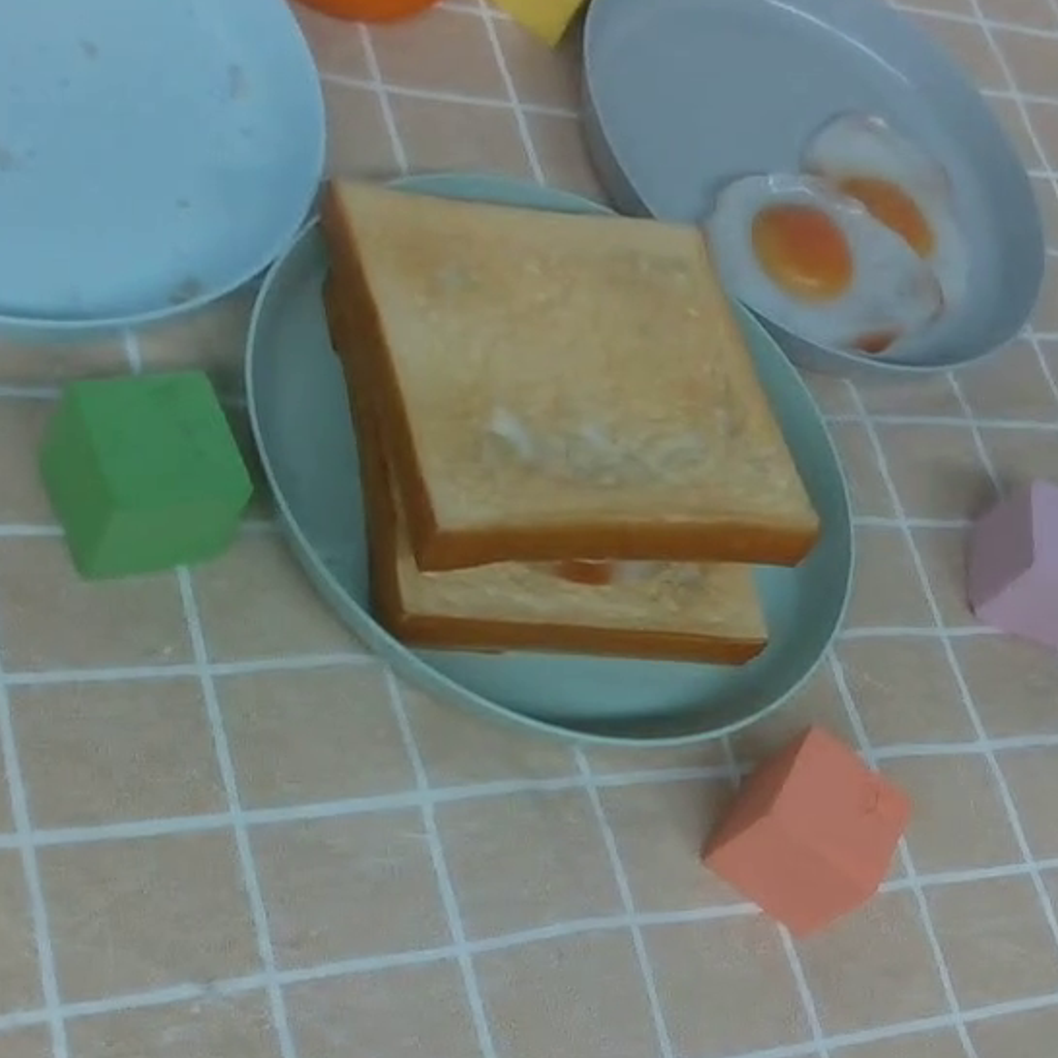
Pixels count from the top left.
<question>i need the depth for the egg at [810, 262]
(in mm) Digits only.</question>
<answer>583</answer>
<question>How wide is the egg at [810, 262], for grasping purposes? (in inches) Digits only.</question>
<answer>3.3</answer>
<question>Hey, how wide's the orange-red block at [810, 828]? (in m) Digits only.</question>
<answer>0.043</answer>
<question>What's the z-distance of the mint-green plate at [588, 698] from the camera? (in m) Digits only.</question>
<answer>0.476</answer>
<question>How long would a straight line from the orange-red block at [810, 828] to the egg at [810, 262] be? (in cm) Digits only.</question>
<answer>22.4</answer>
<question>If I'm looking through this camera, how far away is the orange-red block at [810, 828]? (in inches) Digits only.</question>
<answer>17.7</answer>
